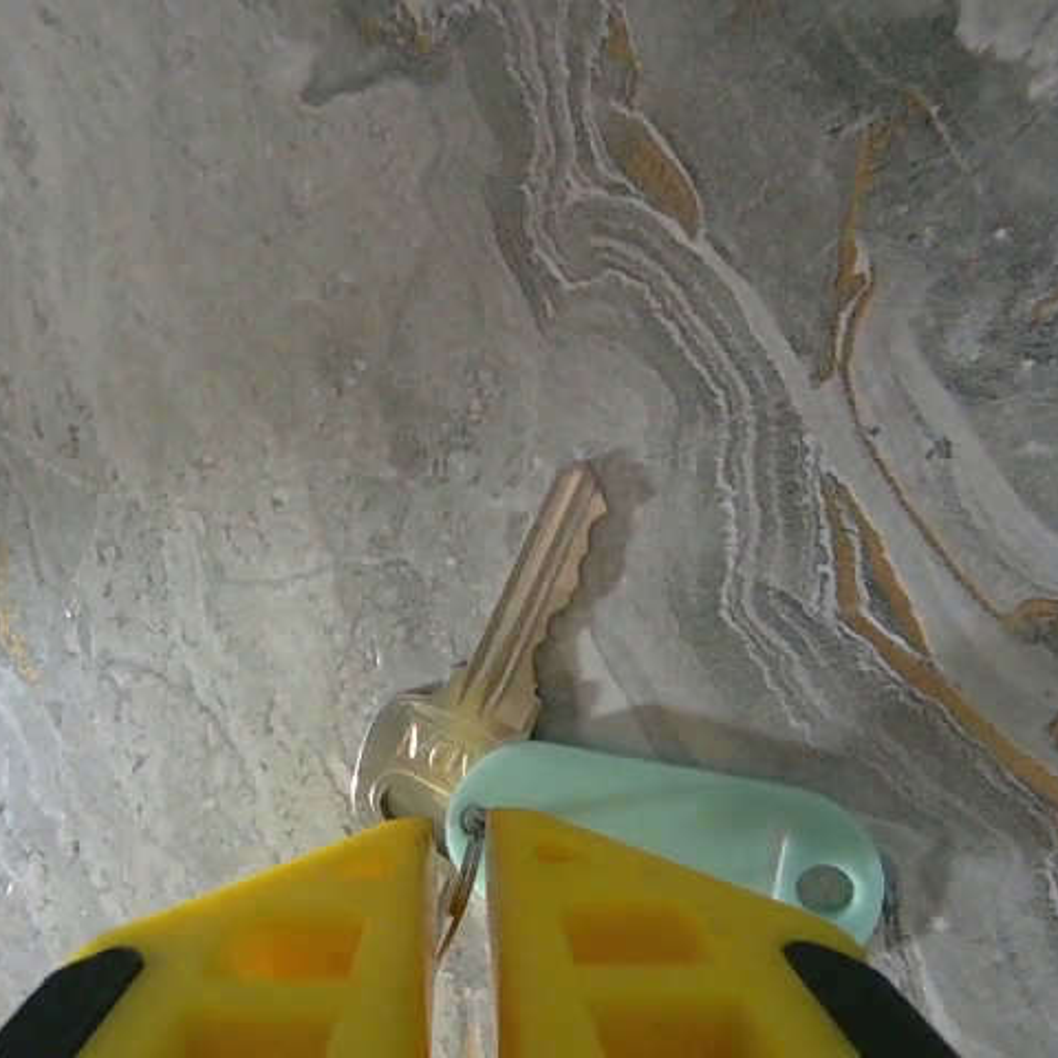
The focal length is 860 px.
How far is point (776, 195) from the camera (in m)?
0.091
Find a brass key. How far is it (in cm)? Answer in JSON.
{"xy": [433, 732], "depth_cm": 10.7}
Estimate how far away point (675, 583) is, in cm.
9.8
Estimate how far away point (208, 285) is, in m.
0.110
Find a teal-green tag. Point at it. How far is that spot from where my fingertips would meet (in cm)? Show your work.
Where the fingertips would meet: pixel (462, 856), depth: about 9.3 cm
Teal-green tag: pixel (774, 838), depth: about 9.6 cm
Ahead = object depth - fingertip depth = 9.6 - 9.3 = 0.3 cm
Right of the fingertips: about 3.5 cm
Down from the fingertips: about -0.1 cm
Distance = sqrt(ahead^2 + right^2 + down^2) = sqrt(0.3^2 + 3.5^2 + (-0.1)^2) = 3.5 cm
